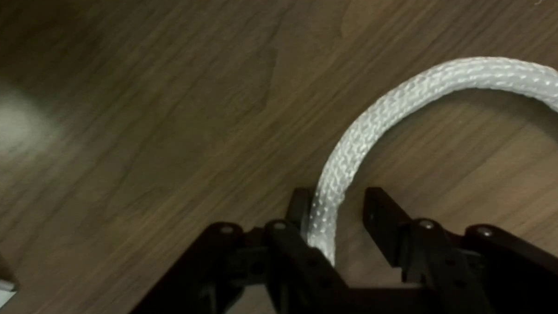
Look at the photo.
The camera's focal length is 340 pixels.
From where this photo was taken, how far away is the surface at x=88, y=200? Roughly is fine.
16 centimeters
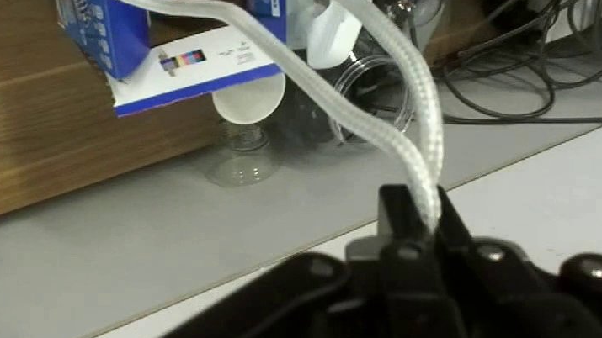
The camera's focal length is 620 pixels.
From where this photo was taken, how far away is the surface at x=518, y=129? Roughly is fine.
88 centimeters
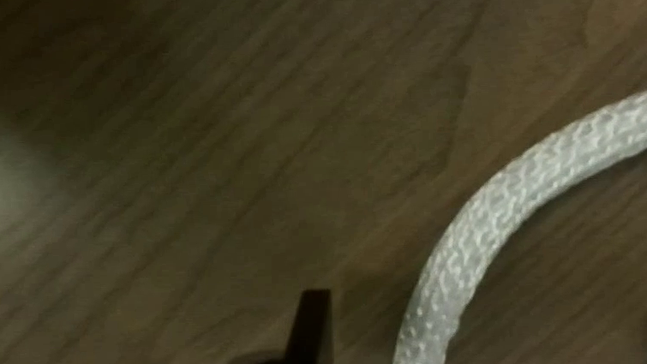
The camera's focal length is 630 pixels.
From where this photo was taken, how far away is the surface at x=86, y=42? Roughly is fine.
16 centimeters
